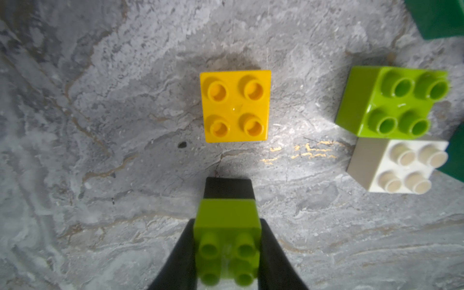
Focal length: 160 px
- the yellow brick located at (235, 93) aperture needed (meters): 0.03
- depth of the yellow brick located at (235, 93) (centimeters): 7
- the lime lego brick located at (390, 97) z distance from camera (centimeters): 7
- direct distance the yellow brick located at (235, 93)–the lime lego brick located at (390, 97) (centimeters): 7
